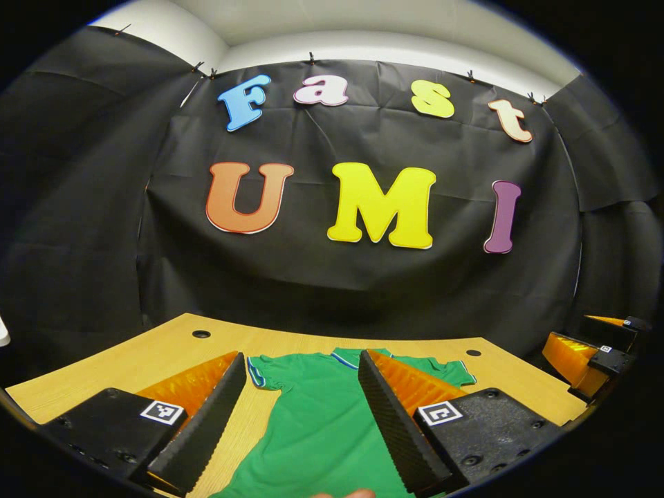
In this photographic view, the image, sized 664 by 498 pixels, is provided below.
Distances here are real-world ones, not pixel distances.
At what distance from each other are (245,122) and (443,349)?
1185mm

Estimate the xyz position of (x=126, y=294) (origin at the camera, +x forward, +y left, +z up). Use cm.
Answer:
(56.6, 78.5, -20.1)

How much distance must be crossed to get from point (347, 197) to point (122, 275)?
906 mm

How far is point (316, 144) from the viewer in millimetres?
726

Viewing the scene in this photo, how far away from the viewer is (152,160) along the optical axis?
2.073ft

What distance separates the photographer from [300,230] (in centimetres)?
72.4

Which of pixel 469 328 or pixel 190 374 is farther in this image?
pixel 469 328

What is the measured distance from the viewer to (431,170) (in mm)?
667

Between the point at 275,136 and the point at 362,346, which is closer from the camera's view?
the point at 362,346

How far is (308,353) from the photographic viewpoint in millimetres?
533

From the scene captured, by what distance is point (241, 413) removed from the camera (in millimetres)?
259

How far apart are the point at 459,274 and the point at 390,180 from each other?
439 mm

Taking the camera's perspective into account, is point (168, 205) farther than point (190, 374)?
Yes

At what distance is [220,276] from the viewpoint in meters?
0.708

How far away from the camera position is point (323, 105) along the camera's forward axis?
706 millimetres

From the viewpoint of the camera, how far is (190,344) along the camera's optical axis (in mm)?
448

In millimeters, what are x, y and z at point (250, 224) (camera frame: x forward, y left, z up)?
(711, 274, 96)

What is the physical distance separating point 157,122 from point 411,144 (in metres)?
1.051

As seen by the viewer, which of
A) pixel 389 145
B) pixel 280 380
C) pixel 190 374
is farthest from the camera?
pixel 389 145

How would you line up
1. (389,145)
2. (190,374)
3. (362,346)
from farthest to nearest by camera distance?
(389,145), (362,346), (190,374)

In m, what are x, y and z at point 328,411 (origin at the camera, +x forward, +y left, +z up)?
(0.306, -0.007, -0.339)

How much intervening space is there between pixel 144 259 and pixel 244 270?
445 millimetres

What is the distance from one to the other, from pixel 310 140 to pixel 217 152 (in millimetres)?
363
